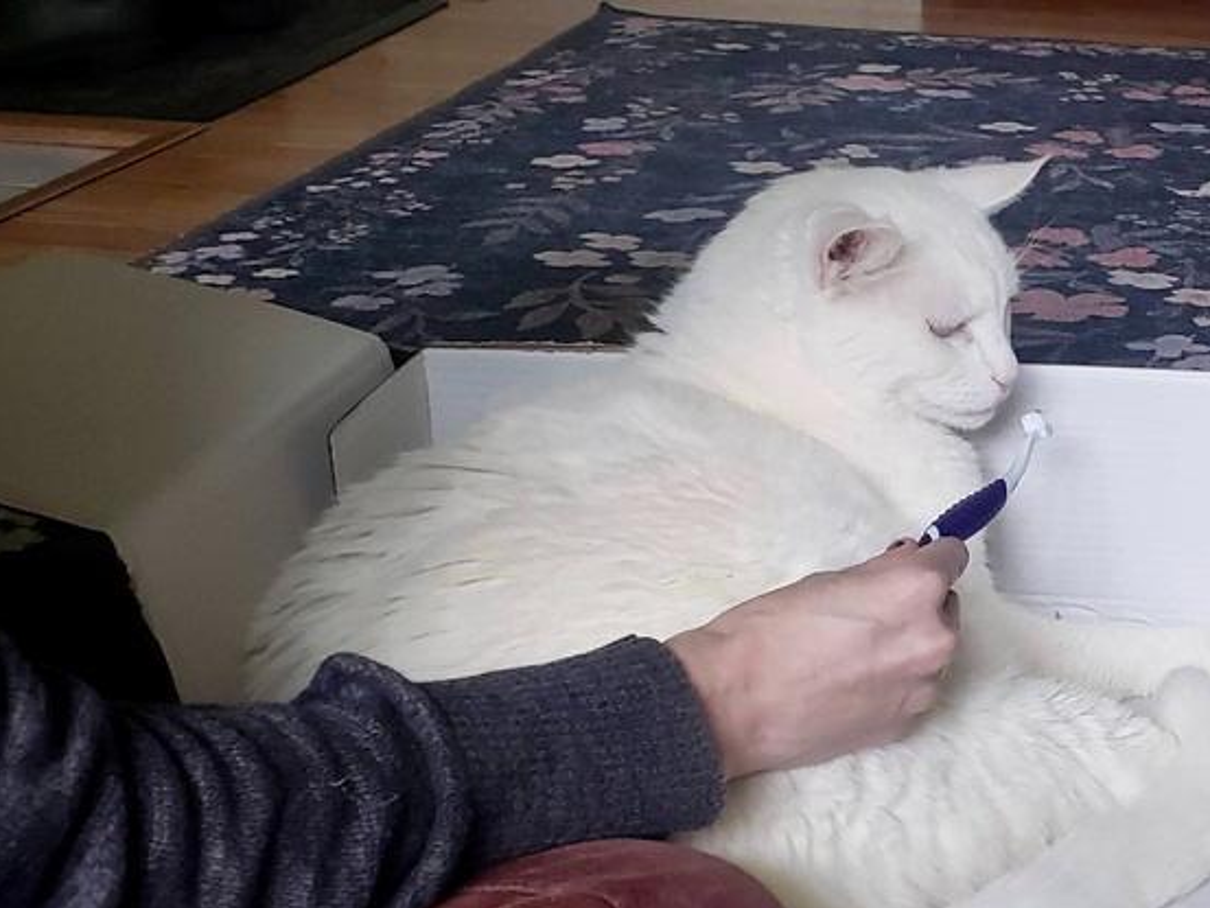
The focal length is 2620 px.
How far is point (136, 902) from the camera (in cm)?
62.1
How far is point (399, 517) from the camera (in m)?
0.867
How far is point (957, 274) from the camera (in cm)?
93.8
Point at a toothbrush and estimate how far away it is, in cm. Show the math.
Location: (990, 491)
Edges: (924, 545), (1046, 418)
Apparent size = sqrt((1046 - 924)**2 + (545 - 418)**2) = 176 px
Real size ~ 6.0 cm
Depth = focal length * real size / apparent size = 2620 * 6.0 / 176 = 89.3 cm
